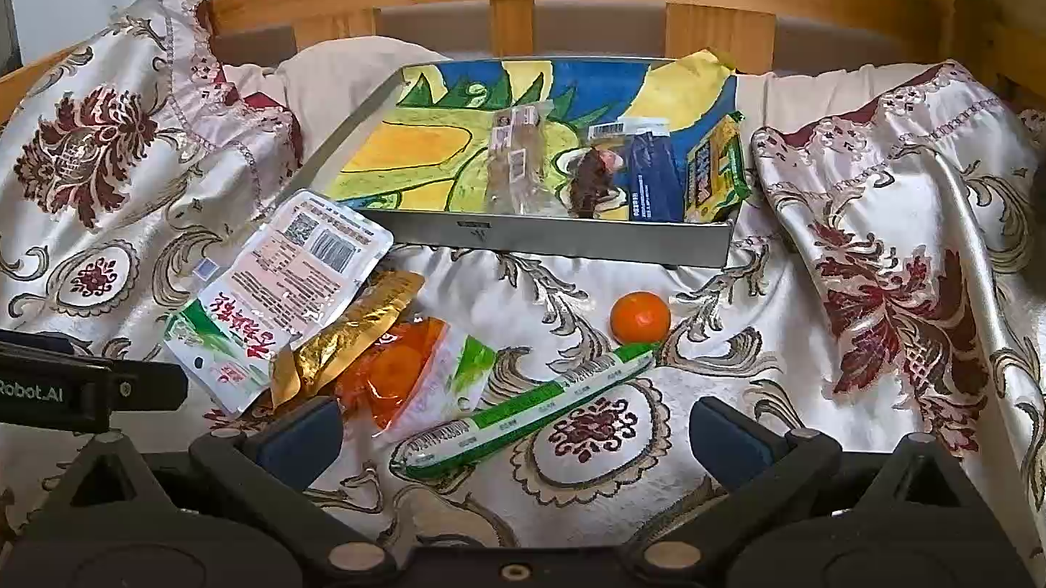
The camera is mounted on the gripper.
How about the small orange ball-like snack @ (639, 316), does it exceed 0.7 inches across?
Yes.
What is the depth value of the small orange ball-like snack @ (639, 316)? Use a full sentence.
The small orange ball-like snack @ (639, 316) lies at roughly 11.2 inches from the camera.
